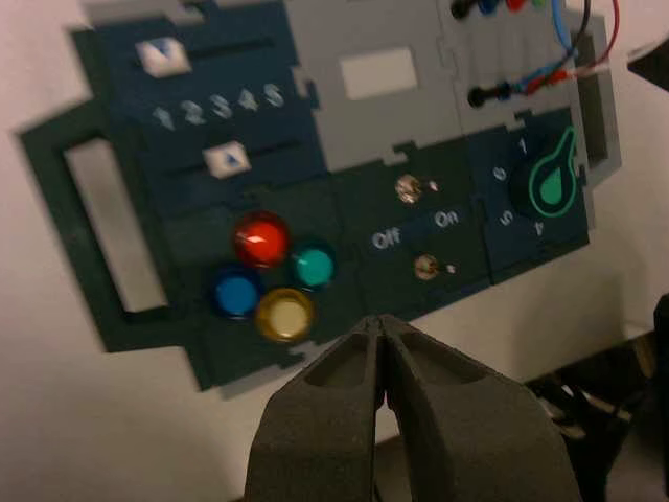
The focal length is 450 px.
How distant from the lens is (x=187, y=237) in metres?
0.246

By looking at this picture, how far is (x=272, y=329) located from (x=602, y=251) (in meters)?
0.394

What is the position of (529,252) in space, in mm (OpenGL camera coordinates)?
(146, -1, -333)

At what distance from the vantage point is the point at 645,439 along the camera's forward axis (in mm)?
404

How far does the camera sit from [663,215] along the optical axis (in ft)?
1.666

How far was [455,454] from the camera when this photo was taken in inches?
2.94

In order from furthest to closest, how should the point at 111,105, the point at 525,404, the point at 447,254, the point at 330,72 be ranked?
the point at 447,254
the point at 330,72
the point at 111,105
the point at 525,404

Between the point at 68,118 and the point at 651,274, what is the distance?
588 millimetres

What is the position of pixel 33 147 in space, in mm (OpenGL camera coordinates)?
(-147, 51, -227)

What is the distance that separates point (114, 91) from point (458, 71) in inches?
8.11

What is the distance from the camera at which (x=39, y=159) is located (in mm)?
227

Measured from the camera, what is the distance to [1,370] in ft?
0.888

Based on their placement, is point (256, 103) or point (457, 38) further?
point (457, 38)

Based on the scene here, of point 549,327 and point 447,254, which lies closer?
point 447,254

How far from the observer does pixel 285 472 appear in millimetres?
68

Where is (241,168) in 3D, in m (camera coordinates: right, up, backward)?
(-0.051, 0.045, -0.252)

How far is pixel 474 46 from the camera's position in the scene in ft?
0.977

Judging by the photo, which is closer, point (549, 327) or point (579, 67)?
point (579, 67)

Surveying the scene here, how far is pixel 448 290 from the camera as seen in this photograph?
31.2 centimetres

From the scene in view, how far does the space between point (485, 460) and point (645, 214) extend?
1.788 feet

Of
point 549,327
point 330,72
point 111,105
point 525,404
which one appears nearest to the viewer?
point 525,404

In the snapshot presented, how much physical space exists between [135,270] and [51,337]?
64mm

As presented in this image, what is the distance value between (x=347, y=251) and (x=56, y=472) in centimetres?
23.0
